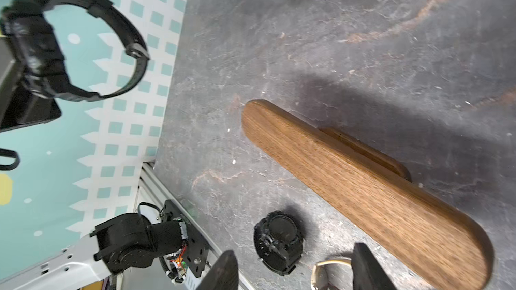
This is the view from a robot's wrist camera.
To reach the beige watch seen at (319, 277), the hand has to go right.
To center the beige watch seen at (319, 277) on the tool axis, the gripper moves 3.4 centimetres right and 17.5 centimetres down.
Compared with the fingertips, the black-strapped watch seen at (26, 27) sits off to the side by 18.3 centimetres left.
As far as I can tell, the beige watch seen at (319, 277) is 27.6 centimetres from the camera.
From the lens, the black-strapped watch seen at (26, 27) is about 15.7 centimetres away.
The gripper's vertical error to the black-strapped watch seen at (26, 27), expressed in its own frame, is 8.1 centimetres up.
